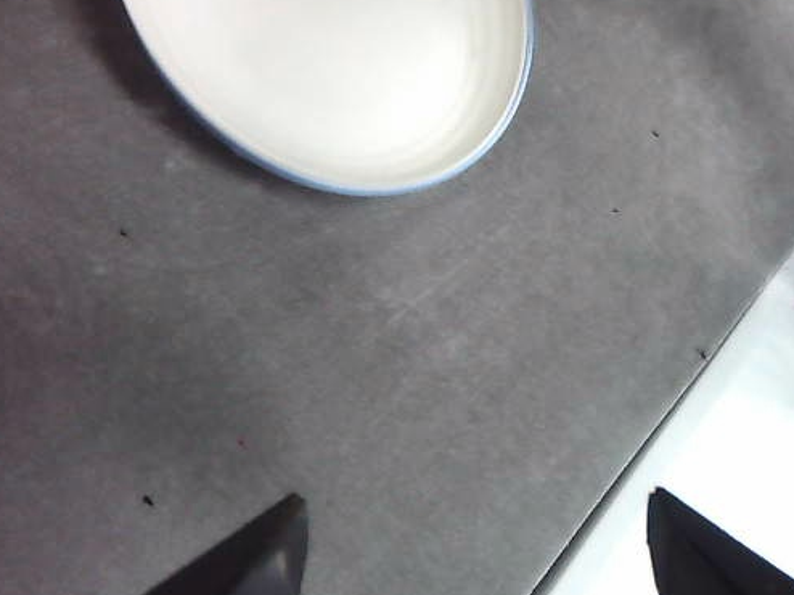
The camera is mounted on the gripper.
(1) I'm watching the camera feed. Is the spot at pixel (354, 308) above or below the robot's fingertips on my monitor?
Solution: above
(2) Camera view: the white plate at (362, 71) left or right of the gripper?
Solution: left
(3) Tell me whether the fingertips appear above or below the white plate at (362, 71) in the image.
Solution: below
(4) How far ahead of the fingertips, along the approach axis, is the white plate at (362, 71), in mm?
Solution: 335 millimeters
